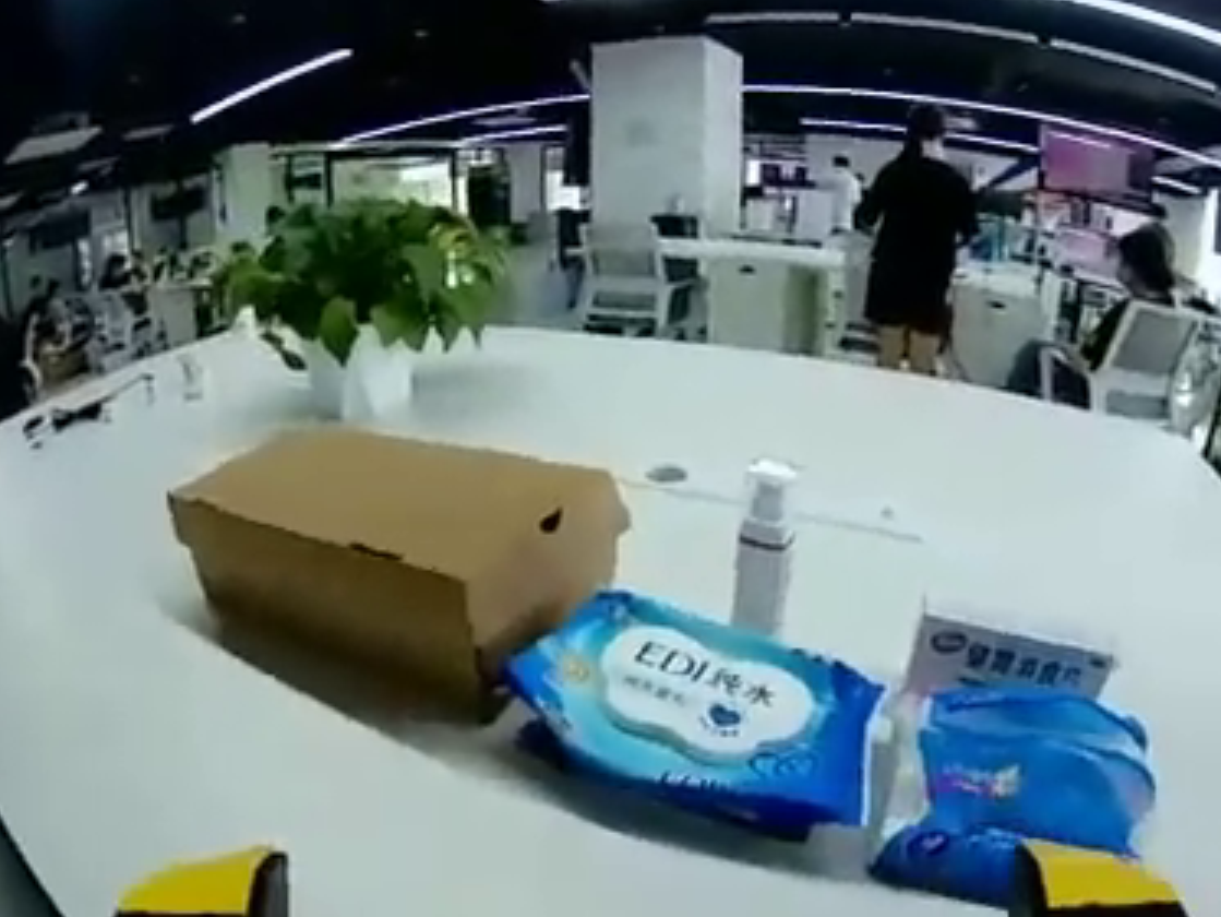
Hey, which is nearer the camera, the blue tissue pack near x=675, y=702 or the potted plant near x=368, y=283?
That's the blue tissue pack.
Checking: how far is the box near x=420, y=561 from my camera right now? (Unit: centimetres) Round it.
33 cm from the camera.
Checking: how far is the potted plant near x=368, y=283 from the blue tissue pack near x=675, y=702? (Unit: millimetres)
662 mm
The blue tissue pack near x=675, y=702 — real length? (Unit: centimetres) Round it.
Looks like 17 cm.
